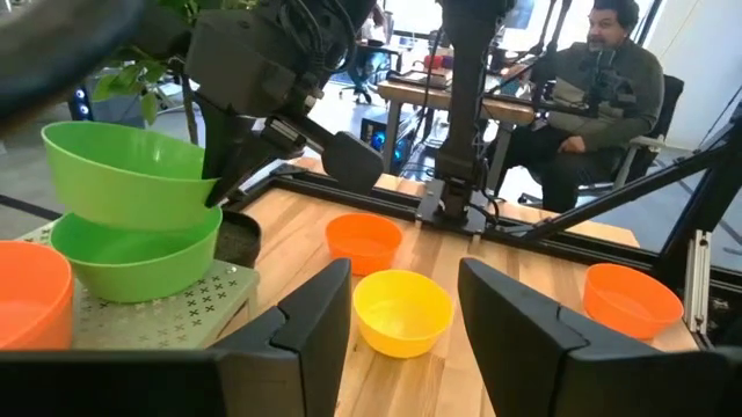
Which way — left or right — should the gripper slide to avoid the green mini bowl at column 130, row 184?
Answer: right
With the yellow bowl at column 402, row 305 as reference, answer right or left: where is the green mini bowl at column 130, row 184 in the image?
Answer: left
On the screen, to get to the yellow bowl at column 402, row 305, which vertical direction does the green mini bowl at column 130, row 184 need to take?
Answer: down
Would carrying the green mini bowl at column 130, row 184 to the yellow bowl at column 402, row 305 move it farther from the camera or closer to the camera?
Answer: farther
